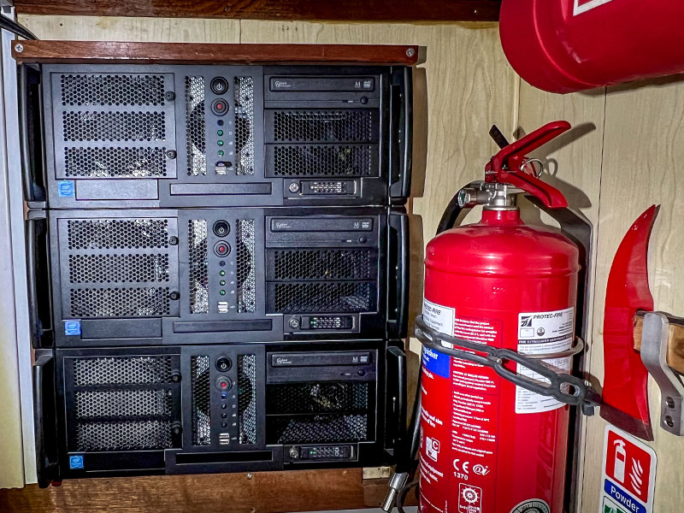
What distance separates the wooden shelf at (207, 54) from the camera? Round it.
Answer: Approx. 101 cm.
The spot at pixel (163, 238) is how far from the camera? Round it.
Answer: Approx. 104 cm.
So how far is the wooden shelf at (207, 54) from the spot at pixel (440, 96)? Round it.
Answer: Approx. 32 cm.
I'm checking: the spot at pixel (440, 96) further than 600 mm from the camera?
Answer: Yes.
